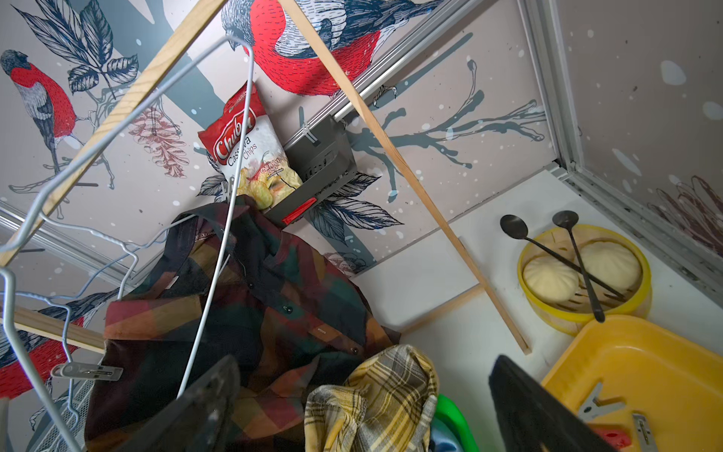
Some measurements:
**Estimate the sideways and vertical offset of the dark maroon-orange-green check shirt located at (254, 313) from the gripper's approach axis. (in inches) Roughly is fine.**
Left 8 inches, down 10 inches.

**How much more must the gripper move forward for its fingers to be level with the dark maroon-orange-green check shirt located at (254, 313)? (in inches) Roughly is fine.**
11 inches.

